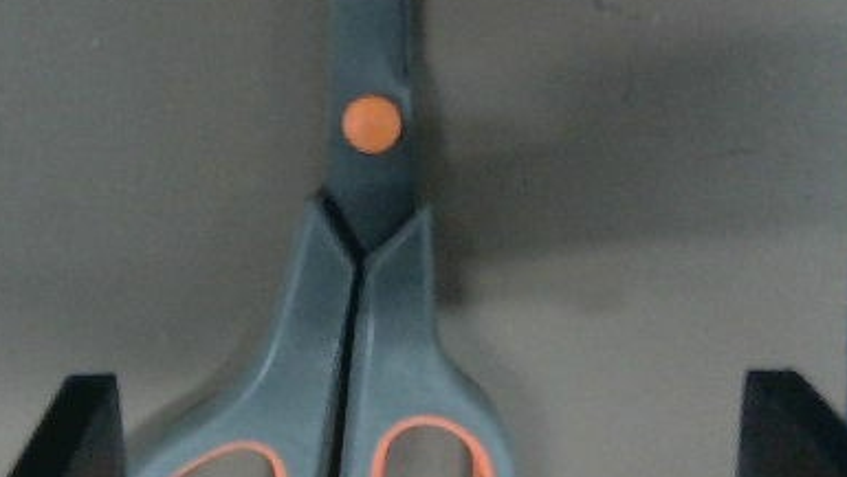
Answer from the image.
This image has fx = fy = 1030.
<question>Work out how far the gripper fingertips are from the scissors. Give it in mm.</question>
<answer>around 34 mm</answer>
